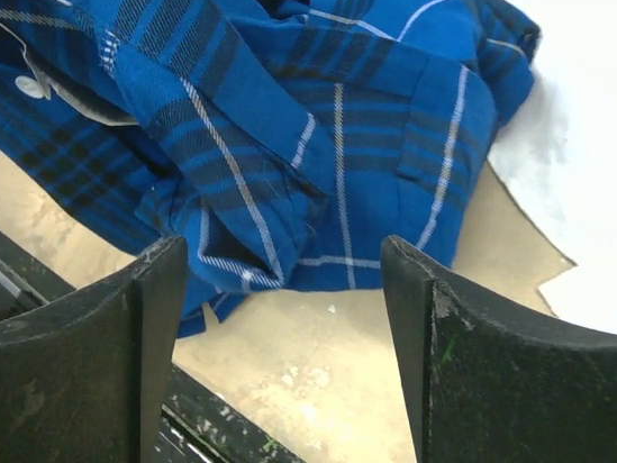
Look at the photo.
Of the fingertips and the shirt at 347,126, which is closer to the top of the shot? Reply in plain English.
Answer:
The shirt at 347,126 is nearer the top of the shot than the fingertips.
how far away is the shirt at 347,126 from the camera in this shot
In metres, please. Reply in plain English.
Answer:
Measured from the camera, the shirt at 347,126 is 0.194 m away.
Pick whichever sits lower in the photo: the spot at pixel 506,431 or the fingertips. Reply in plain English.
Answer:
In the photo, the spot at pixel 506,431 appears lower than the fingertips.
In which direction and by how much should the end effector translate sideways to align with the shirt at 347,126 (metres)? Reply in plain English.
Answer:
The sideways correction needed to align the end effector with the shirt at 347,126 is 0.028 m to the right.
